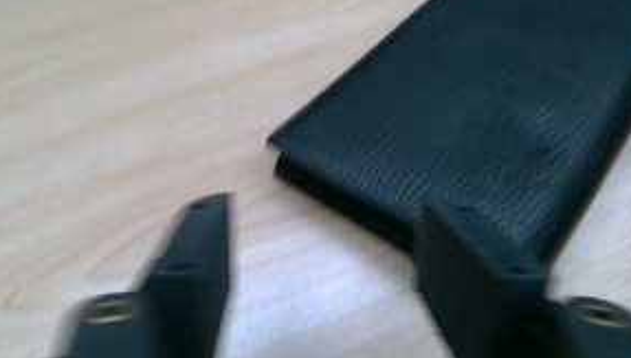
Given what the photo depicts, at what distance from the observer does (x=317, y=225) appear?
0.163 m

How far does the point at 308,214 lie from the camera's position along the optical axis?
0.166 m

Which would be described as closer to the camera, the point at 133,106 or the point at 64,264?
the point at 64,264

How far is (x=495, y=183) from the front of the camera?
0.502ft

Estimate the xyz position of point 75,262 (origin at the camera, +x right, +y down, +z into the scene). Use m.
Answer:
(-0.082, 0.028, 0.155)

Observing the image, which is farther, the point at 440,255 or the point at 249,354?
the point at 249,354

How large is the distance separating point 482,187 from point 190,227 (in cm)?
10.0

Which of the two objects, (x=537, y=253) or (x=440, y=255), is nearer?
(x=440, y=255)

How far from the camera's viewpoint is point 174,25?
0.817ft

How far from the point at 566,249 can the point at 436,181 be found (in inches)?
1.80

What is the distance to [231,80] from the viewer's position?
0.217 metres

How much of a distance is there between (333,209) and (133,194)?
0.075m

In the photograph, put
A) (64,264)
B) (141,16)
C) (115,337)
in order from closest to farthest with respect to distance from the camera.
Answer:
(115,337), (64,264), (141,16)

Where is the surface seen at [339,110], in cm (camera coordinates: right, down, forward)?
(0.8, -2.5, 17.9)

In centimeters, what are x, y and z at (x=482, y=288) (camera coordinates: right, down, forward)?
(2.6, 1.7, 7.7)

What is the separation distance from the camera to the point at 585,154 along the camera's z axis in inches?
6.25

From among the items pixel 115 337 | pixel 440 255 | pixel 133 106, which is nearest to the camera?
pixel 115 337

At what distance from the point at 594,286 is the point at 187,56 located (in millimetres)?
192

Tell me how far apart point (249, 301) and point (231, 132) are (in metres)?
0.076

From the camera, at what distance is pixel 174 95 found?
0.212m

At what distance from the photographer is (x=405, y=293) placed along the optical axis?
146mm

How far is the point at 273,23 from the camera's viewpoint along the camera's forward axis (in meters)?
0.246

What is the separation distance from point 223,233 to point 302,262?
0.219 ft
